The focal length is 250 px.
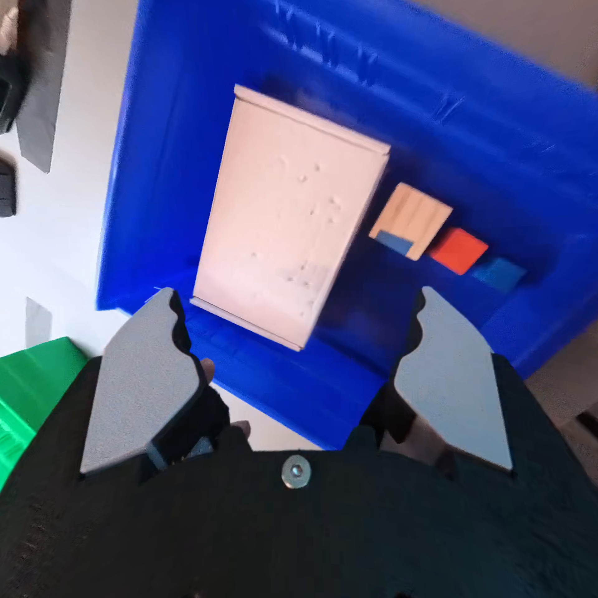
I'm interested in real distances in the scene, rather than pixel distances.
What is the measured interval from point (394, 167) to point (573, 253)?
0.140m

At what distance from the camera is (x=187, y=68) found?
0.146 m

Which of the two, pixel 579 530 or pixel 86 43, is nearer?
pixel 579 530

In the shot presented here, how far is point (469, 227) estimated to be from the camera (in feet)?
0.644

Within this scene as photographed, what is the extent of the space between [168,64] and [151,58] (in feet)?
0.033

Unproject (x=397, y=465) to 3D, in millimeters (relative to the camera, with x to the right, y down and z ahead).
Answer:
(20, 33, 50)

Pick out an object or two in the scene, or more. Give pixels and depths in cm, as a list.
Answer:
- blue bin (469, 135): 14.0 cm
- wooden cube (414, 213): 16.8 cm
- green bin (29, 382): 31.5 cm
- red cube (457, 250): 18.1 cm
- shut white mailer box (284, 213): 17.4 cm

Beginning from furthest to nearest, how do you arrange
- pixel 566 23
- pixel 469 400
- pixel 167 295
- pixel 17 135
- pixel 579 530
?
pixel 17 135 → pixel 566 23 → pixel 167 295 → pixel 469 400 → pixel 579 530

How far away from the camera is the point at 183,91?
151 millimetres

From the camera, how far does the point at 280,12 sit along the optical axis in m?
0.127

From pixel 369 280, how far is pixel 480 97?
0.453ft

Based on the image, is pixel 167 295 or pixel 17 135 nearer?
pixel 167 295

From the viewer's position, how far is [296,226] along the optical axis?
17.5 centimetres

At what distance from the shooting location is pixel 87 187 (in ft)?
0.878

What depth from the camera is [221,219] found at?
0.186 m

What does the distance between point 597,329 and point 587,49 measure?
195 millimetres

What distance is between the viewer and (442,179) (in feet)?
0.621

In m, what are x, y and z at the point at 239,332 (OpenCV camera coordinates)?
(-0.051, 0.029, 0.218)
